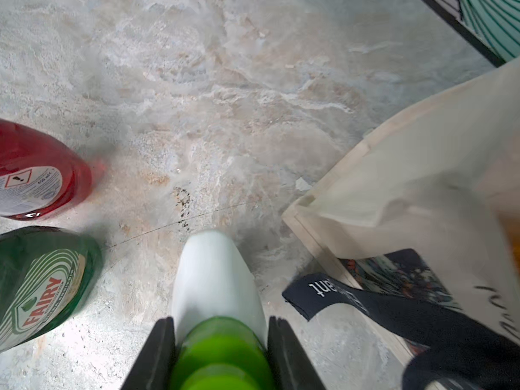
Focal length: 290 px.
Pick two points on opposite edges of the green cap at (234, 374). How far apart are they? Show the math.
True size ≈ 2.4 cm
Endpoints: (171, 374), (271, 374)
Apparent size = 271 - 171 = 100 px
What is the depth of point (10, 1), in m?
0.369
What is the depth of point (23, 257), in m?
0.182
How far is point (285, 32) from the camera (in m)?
0.384
